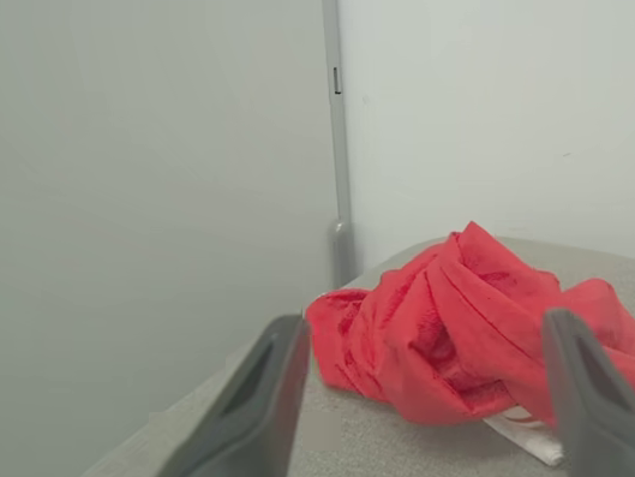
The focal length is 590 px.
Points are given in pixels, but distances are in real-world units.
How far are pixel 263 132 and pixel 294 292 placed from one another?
236 millimetres

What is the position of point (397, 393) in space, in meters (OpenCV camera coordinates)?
(0.038, 0.074, 0.278)

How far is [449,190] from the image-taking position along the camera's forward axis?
828 millimetres

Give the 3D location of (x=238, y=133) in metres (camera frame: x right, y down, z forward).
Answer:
(-0.091, -0.125, 0.758)

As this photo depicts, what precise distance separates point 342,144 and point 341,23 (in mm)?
168

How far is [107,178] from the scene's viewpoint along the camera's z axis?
2.117ft

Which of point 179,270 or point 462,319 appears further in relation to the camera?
point 179,270

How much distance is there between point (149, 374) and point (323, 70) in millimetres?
456

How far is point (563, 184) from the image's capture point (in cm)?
71.1

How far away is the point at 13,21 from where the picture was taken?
0.56m

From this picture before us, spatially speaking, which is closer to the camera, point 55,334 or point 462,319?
point 462,319

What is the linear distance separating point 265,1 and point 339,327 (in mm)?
515

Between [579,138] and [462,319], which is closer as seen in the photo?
[462,319]

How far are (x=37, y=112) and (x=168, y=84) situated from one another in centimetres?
13.8

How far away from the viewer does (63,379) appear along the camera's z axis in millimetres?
643

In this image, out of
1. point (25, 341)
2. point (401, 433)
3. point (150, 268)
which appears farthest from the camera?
point (150, 268)

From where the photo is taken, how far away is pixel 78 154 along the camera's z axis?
62.0cm

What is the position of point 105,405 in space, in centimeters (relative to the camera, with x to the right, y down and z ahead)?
(-22.6, 18.2, 68.5)

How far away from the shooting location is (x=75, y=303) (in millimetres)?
641

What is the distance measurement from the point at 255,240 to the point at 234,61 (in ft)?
0.72

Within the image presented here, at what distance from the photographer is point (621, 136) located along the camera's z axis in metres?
0.65

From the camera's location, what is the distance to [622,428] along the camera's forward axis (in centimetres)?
6.7

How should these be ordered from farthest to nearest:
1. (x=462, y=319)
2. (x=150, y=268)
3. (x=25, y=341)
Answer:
(x=150, y=268)
(x=25, y=341)
(x=462, y=319)
